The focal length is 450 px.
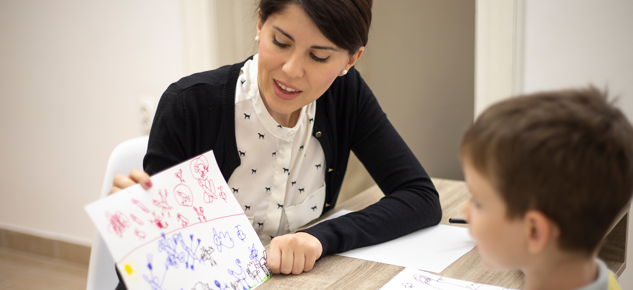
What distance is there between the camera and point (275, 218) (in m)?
1.08

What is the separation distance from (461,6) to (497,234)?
6.57 feet

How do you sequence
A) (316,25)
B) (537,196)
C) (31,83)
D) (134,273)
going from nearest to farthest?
(537,196)
(134,273)
(316,25)
(31,83)

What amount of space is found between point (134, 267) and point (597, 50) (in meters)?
1.46

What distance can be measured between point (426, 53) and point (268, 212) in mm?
1603

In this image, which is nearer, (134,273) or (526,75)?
(134,273)

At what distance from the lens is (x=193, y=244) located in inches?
26.9

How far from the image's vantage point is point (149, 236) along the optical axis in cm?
63

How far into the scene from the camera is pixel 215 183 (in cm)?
76

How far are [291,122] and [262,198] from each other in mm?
199

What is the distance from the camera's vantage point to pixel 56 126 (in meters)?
2.27

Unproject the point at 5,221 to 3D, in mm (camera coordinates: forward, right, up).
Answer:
(2566, -1774, -439)

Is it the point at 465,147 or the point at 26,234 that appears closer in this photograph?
the point at 465,147

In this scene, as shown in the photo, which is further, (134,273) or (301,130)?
(301,130)

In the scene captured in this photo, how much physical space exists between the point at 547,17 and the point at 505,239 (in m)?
1.23

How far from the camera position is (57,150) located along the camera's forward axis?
90.6 inches

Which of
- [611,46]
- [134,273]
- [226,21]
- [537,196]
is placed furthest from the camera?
[226,21]

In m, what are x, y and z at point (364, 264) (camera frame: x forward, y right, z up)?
(0.83, 0.09, -0.22)

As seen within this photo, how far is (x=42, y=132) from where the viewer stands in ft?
7.60

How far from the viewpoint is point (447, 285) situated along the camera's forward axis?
29.0 inches

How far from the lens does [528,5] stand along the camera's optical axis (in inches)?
57.7

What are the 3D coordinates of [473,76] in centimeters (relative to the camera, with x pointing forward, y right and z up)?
(230, 80, 35)

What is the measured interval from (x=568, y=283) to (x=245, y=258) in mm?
469
